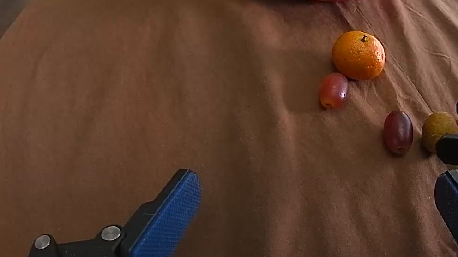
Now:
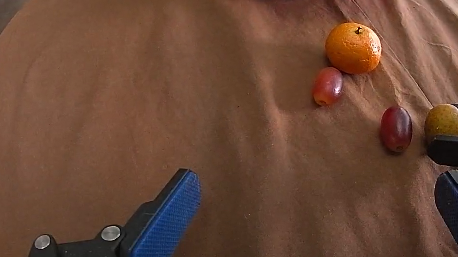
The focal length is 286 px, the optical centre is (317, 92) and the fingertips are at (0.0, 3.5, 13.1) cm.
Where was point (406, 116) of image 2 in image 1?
[407, 120]
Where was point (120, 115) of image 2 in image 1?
[131, 111]
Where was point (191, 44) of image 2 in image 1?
[202, 46]
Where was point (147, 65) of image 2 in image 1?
[159, 65]
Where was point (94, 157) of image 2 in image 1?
[105, 150]
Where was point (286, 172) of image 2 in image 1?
[293, 170]
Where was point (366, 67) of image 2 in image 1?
[370, 73]
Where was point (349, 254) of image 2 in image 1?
[352, 249]
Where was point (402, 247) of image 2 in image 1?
[403, 243]
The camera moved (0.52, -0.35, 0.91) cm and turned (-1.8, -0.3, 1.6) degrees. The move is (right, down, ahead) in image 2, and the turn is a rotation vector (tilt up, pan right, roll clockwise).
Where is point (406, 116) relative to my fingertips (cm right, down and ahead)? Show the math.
Same point in image 1: (407, 120)
Lens distortion: small
Without the rotation = (407, 120) rotated by (1.8, 0.3, -1.6) degrees = (409, 108)
Shift in y = 108 - 116 = -8 px, too small to triangulate
Depth by eye ≈ 16.1 cm
Right of the camera ≈ 5.2 cm
Down from the camera ≈ 1.4 cm
Offset = (right, down, depth) - fingertips = (5.2, 1.4, 16.1) - (0.0, 3.5, 13.1) = (5.2, -2.1, 3.0) cm
If I closed now, would that point be between the fingertips? no
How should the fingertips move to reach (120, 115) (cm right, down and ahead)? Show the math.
Same point in image 1: (131, 111)
Lens distortion: too large to triangulate
Depth by eye ≈ 14.3 cm
Right of the camera ≈ -11.9 cm
Down from the camera ≈ 1.4 cm
Offset = (right, down, depth) - fingertips = (-11.9, 1.4, 14.3) - (0.0, 3.5, 13.1) = (-11.9, -2.1, 1.2) cm
If I closed now, would that point be between the fingertips? no
